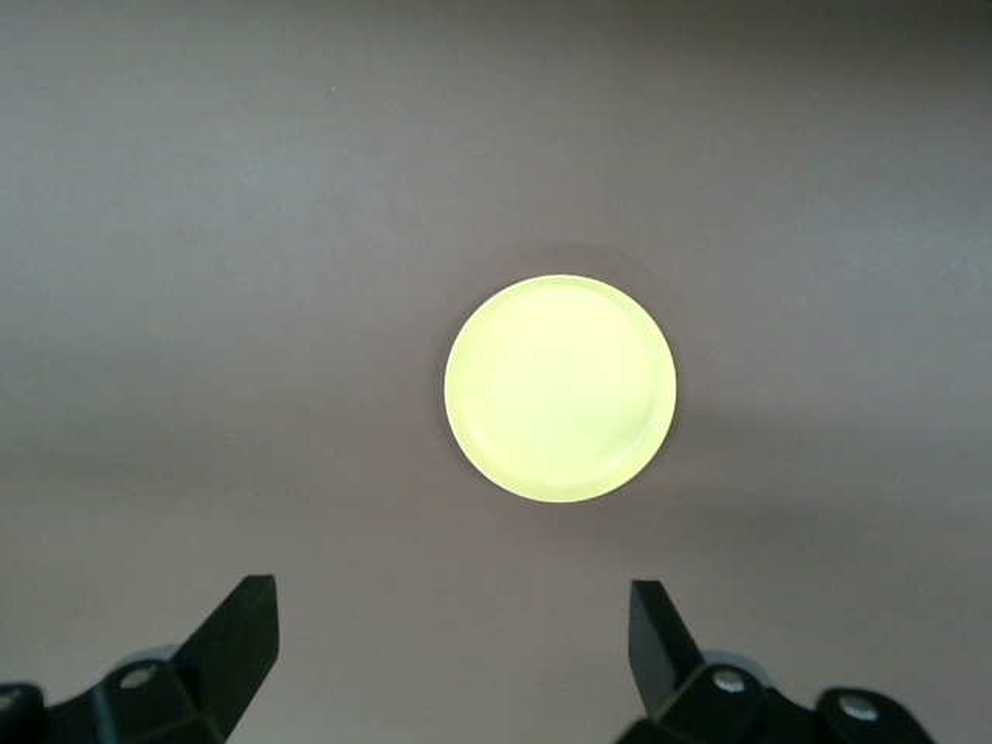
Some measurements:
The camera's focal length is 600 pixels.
> Is the yellow plate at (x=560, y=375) left or right of the gripper, and by how much?
(A) 6.3 cm to the right
(B) 6.3 cm to the left
(A) 6.3 cm to the right
> How far vertically does the yellow plate sit from the gripper's forward line, in the gripper's own frame?
(A) 2.0 cm down
(B) 2.0 cm up
(B) 2.0 cm up
> How far must the jaws travel forward to reach the level of the yellow plate?
(A) 63.4 cm
(B) 33.3 cm
(C) 120.8 cm
(B) 33.3 cm
